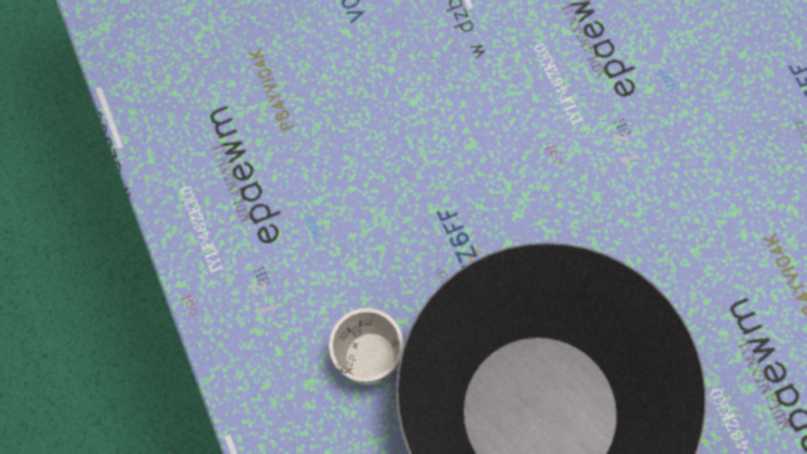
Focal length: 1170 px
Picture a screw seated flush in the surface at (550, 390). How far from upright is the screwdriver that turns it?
0 deg
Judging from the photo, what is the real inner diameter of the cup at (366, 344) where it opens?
4.6 centimeters
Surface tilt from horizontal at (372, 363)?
0 deg
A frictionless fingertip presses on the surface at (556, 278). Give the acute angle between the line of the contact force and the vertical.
65 deg
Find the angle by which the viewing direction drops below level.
72 deg
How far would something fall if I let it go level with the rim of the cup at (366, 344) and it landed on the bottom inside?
4.6 centimeters
